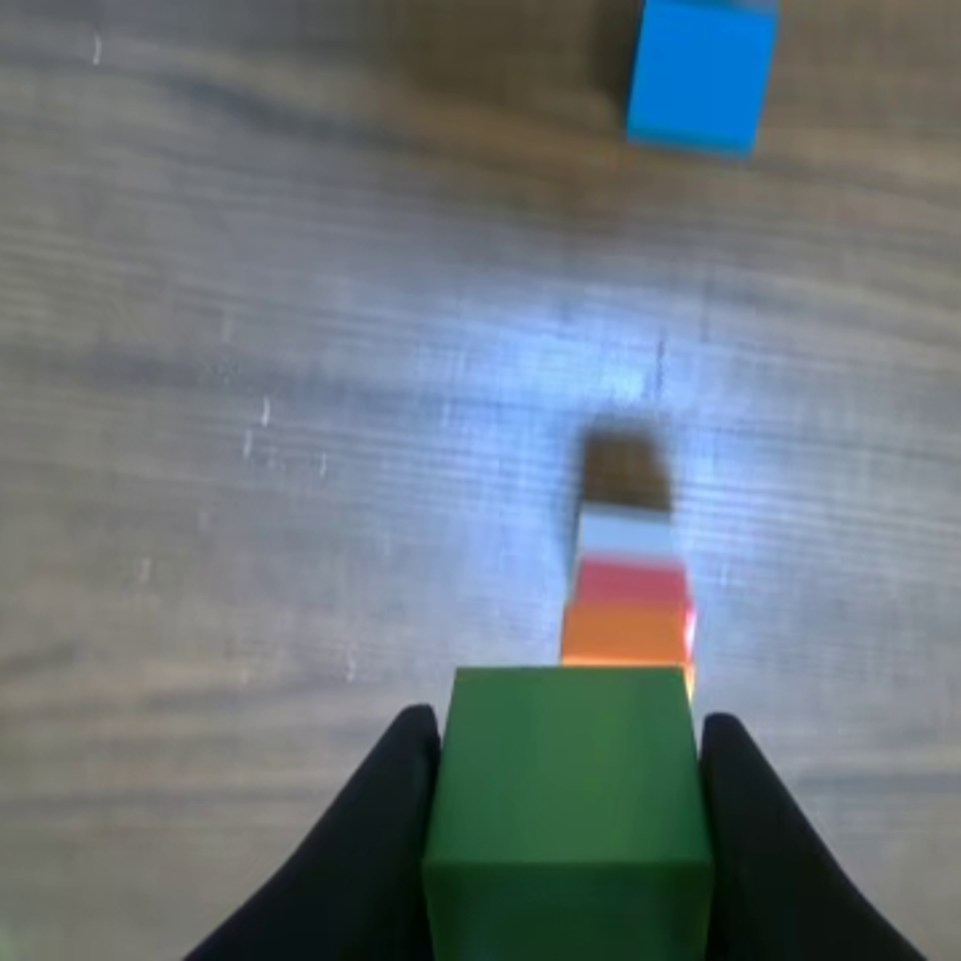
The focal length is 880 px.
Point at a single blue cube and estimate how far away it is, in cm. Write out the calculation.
Pixel: (698, 76)
Edges: (633, 61), (767, 80)
Size in pixels = sqrt((767 - 633)^2 + (80 - 61)^2) = 135 px
Real size: about 2.7 cm
Depth = focal length * real size / size in pixels = 880 * 2.7 / 135 = 17.6 cm
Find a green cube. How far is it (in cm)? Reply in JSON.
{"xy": [564, 799], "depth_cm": 7.8}
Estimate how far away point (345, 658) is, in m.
0.253
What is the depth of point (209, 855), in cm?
28.3
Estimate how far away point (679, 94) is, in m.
0.174
